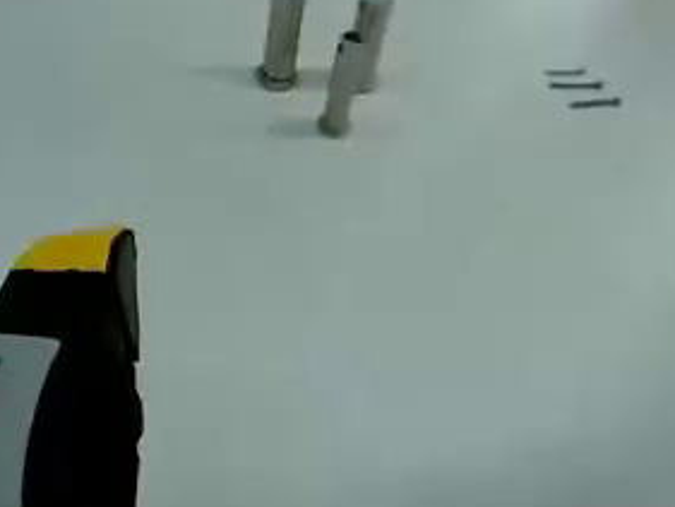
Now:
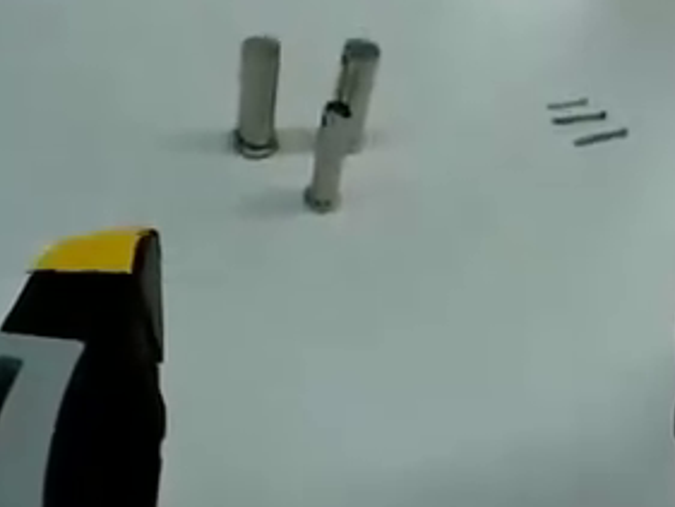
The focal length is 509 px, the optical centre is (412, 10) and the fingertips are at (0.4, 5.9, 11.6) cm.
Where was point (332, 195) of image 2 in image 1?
[343, 124]
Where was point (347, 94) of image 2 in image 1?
[362, 28]
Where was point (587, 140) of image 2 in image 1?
[581, 104]
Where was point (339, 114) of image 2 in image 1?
[353, 41]
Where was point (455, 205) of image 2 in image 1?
[454, 144]
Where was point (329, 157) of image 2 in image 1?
[341, 93]
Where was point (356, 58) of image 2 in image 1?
[372, 4]
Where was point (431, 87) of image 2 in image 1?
[440, 46]
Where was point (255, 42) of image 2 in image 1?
out of view
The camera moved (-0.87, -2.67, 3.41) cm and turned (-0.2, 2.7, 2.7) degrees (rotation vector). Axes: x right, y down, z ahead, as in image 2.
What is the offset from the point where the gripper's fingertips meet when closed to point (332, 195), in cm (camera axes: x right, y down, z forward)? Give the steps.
Same point in image 1: (343, 124)
Lens distortion: too large to triangulate
Depth ≈ 23.8 cm
Right of the camera ≈ -4.0 cm
Down from the camera ≈ 9.2 cm
From the fingertips = (right, down, depth) - fingertips = (-4.0, 9.2, 23.8) - (0.4, 5.9, 11.6) = (-4.4, 3.3, 12.2) cm
If I closed now, would that point be between the fingertips? no
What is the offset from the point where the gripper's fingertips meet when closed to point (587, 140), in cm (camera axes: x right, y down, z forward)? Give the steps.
Same point in image 1: (581, 104)
Lens distortion: too large to triangulate
Depth ≈ 34.0 cm
Right of the camera ≈ 12.5 cm
Down from the camera ≈ 9.3 cm
From the fingertips = (right, down, depth) - fingertips = (12.5, 9.3, 34.0) - (0.4, 5.9, 11.6) = (12.1, 3.4, 22.4) cm
If I closed now, would that point be between the fingertips? no
